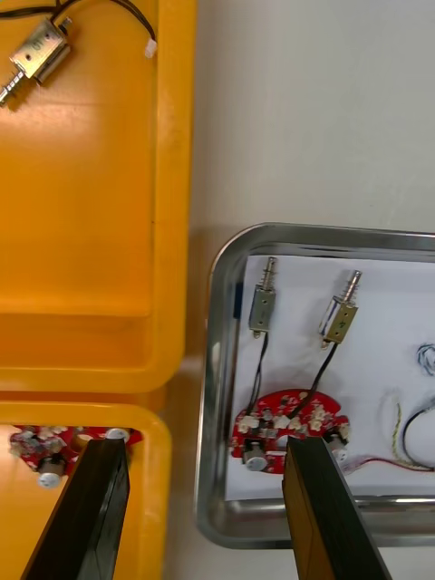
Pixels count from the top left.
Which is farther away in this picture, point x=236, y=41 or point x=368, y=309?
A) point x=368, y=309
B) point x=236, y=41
A)
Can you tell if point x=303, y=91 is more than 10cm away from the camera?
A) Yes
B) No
A)
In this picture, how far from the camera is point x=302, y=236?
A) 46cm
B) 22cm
B)
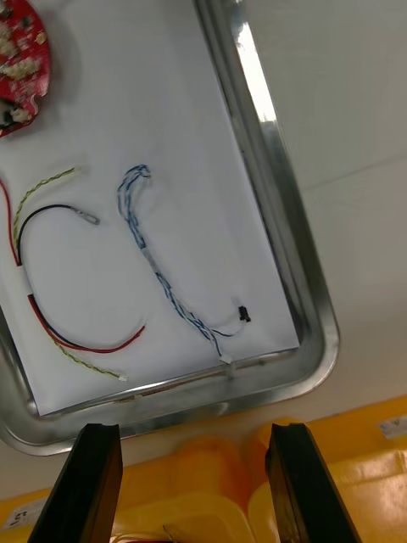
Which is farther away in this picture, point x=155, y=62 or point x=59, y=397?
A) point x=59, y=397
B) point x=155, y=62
A)
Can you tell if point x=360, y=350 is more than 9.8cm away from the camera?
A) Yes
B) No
A)
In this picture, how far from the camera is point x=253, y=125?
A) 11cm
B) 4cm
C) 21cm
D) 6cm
C)
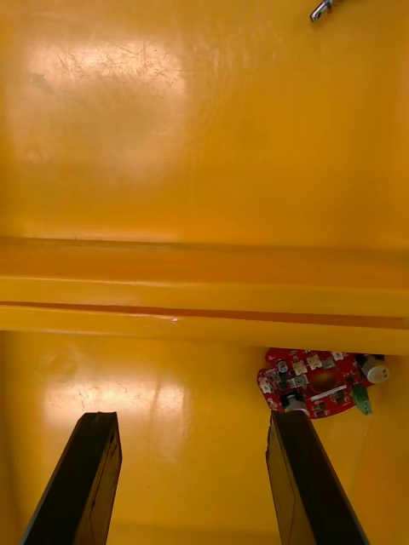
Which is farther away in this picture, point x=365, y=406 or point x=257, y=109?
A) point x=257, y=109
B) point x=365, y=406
B)
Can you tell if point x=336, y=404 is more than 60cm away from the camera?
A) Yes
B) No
B)
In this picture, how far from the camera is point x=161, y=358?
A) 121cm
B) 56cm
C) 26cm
C)
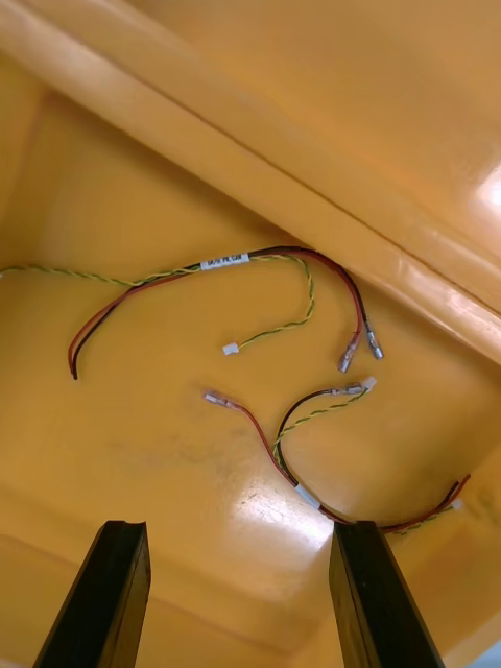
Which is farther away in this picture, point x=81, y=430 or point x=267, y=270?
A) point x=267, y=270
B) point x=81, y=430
B)
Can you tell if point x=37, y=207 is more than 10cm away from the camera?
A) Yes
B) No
A)
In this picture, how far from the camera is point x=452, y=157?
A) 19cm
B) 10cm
A)
